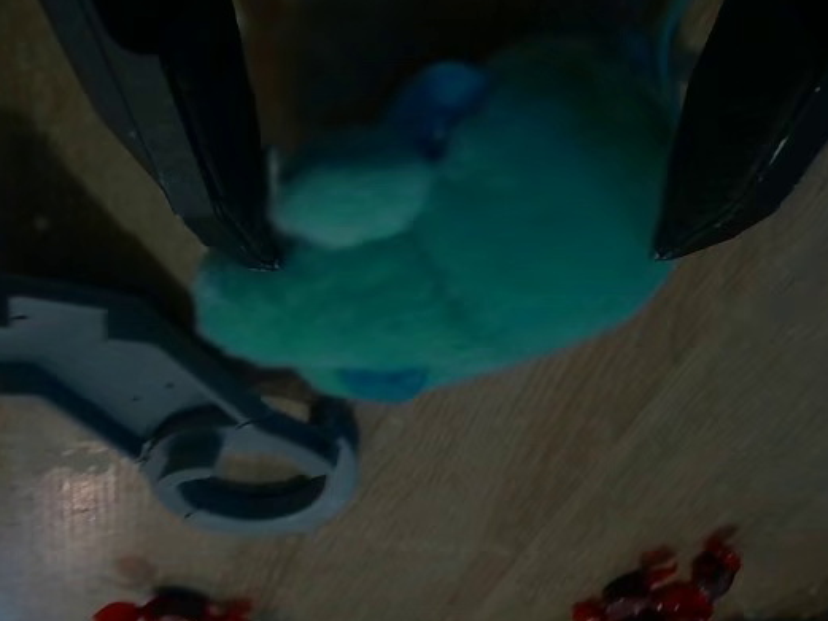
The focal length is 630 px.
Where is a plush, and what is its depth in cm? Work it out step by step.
Position in the image: (471, 234)
Edges: (197, 306), (668, 149)
Span in the image = √((668 − 197)² + (306 − 149)²) = 496 px
Actual span ≈ 9.2 cm
Distance from the camera = focal length × actual span ÷ span in the image = 630 × 9.2 ÷ 496 = 11.7 cm
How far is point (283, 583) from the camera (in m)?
0.27
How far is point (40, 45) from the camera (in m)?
0.12
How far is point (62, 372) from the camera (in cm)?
16.9
